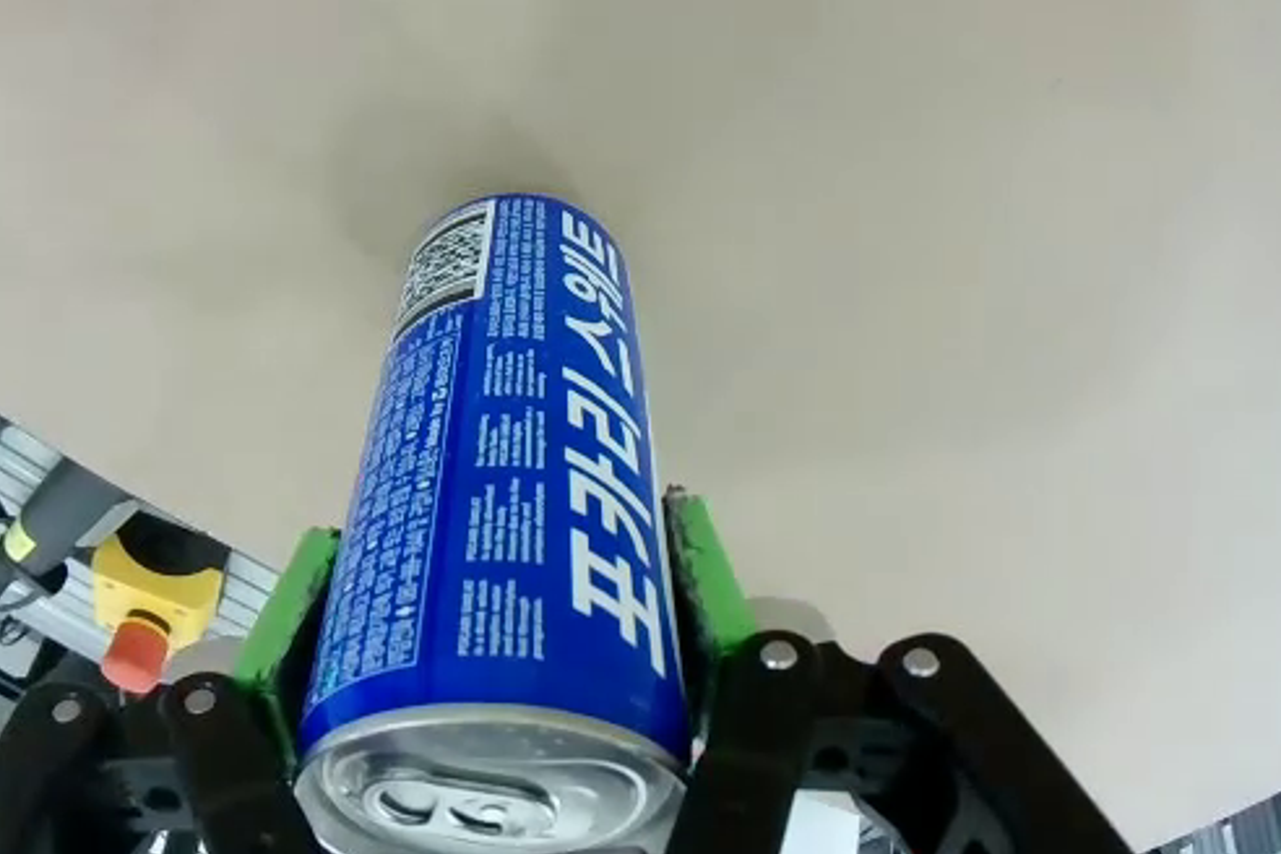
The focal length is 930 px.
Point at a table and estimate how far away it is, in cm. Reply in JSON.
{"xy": [865, 53], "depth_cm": 18.0}
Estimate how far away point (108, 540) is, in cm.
53.5
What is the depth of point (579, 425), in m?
0.133
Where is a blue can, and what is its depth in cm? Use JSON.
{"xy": [498, 446], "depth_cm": 12.6}
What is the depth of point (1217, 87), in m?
0.168
